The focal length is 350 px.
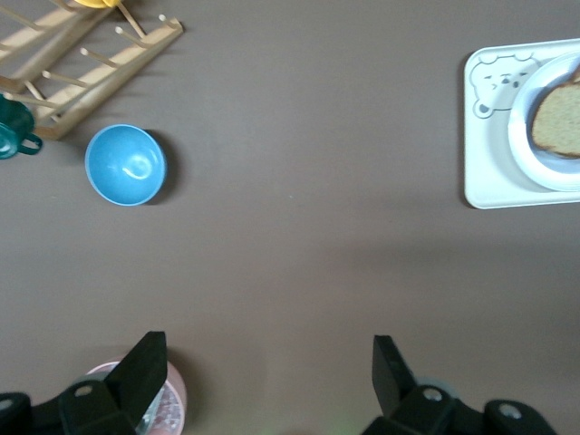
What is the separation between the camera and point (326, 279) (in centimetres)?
65.5

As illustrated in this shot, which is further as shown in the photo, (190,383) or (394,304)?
(190,383)

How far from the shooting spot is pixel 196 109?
617 millimetres

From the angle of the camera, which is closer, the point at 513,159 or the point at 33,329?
the point at 513,159

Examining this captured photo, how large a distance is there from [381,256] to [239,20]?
1.570 feet

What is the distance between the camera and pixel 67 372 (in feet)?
2.335

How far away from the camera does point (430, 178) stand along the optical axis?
2.027ft

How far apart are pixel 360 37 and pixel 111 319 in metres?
0.696

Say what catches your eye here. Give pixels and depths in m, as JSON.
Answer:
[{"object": "bread", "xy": [557, 122], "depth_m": 0.546}]

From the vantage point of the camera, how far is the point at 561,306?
64.3 cm

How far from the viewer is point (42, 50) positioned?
60.2 cm

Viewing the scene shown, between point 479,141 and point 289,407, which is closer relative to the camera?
point 479,141

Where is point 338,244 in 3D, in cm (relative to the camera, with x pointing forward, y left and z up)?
(64.4, -8.3, -4.1)

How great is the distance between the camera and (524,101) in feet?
1.890

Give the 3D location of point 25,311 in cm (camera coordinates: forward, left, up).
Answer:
(69.4, 53.3, -17.9)

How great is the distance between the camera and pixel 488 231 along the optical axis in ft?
2.059

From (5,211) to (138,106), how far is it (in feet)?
1.089

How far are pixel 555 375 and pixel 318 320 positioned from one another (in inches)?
18.23
